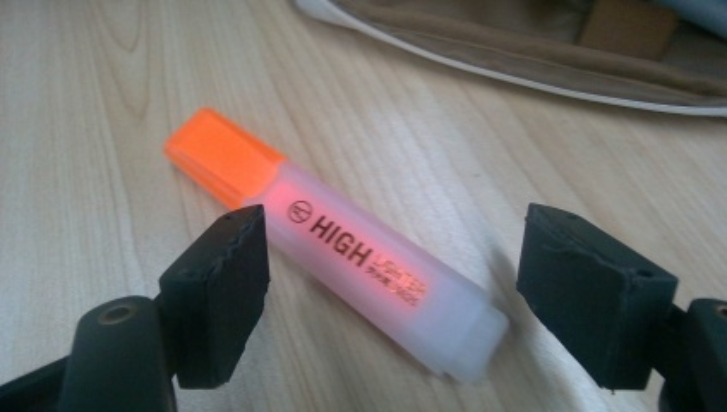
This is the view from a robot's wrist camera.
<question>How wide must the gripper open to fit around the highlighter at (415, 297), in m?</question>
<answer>approx. 0.024 meters</answer>
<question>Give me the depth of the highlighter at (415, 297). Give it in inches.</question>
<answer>approx. 3.9 inches</answer>
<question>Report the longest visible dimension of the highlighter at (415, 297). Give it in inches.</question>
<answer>approx. 4.7 inches</answer>
